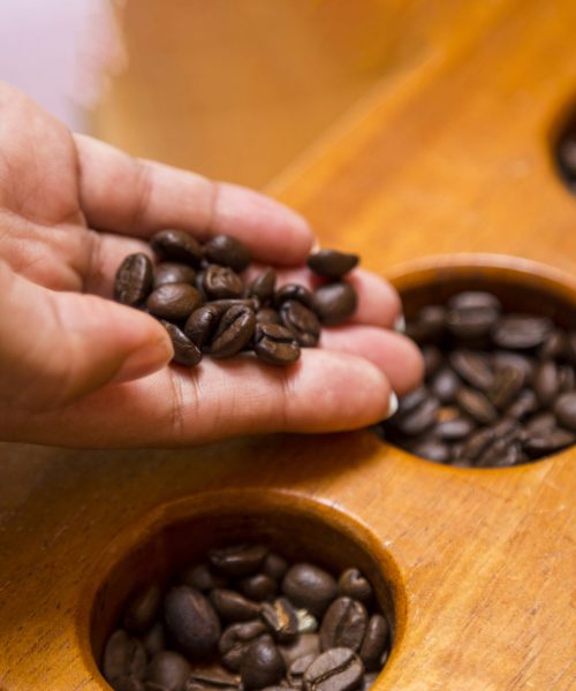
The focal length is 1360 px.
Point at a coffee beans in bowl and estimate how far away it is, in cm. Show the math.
Position in the image: (250, 627)
Endpoints: (107, 638), (386, 620)
Apparent span = √((386 − 107)² + (638 − 620)²) = 280 px
Actual span ≈ 5.1 cm
Depth = focal length × actual span ÷ apparent span = 1360 × 5.1 ÷ 280 = 24.8 cm
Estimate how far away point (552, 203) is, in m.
0.307
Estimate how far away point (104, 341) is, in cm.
20.5
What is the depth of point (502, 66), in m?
0.344
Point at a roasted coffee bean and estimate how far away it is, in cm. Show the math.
Position in the image: (191, 621)
Endpoints: (175, 587), (206, 654)
Apparent span = √((206 − 175)² + (654 − 587)²) = 74 px
Actual span ≈ 1.3 cm
Depth = focal length × actual span ÷ apparent span = 1360 × 1.3 ÷ 74 = 23.9 cm
